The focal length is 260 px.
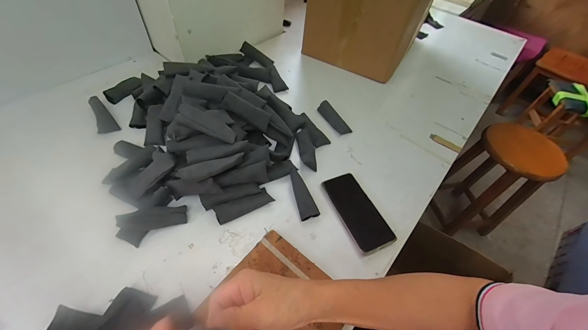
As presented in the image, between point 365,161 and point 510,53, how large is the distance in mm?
837

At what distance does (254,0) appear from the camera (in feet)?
2.50

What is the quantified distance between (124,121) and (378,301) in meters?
0.63

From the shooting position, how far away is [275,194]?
20.08 inches

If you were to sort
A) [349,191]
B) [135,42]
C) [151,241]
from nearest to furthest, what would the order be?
[151,241], [349,191], [135,42]

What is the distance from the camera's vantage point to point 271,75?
0.75 metres

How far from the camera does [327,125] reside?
0.65 metres

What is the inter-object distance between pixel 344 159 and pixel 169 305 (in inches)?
16.84

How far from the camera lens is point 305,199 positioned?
19.71 inches

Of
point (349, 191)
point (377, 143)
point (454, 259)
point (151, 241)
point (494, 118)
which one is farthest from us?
point (494, 118)

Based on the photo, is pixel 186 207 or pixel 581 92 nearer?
pixel 186 207

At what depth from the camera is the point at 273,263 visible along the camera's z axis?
1.387ft

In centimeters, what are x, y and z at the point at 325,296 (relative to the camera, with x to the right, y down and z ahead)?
(3.2, 13.4, 26.2)

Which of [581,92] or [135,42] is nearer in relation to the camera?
[135,42]

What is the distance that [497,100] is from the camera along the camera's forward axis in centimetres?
190.8

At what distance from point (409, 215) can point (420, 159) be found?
6.60 inches

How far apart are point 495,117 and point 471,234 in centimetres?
116.2

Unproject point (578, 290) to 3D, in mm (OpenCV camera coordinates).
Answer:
(1339, 592, 1214)

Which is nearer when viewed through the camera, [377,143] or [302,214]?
[302,214]

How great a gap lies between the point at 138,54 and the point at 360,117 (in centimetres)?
67.8

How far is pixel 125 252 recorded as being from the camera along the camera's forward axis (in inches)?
16.79

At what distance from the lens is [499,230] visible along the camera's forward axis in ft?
4.48

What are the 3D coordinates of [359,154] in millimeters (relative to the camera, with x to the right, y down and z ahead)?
(154, -24, 605)
